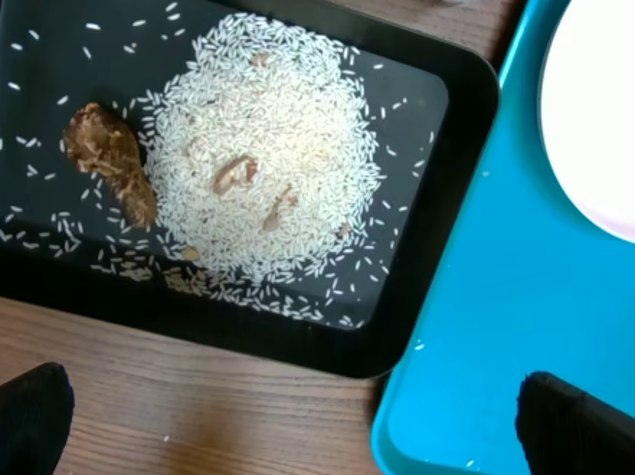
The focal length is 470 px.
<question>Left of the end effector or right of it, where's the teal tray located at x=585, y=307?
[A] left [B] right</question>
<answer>B</answer>
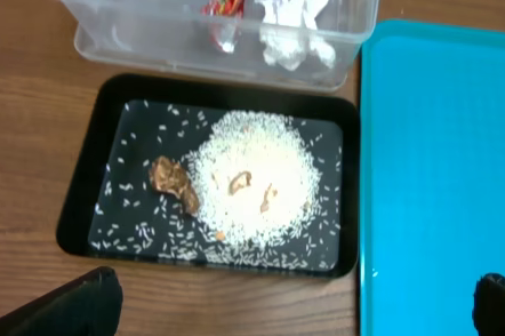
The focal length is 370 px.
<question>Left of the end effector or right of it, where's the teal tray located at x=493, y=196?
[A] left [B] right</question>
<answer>B</answer>
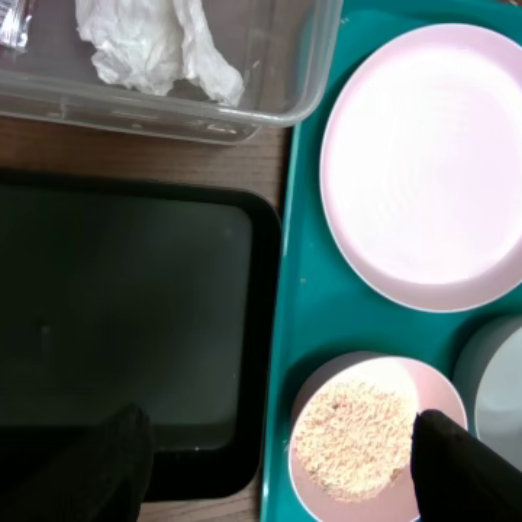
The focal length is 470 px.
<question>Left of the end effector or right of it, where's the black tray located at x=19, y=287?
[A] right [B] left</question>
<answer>B</answer>
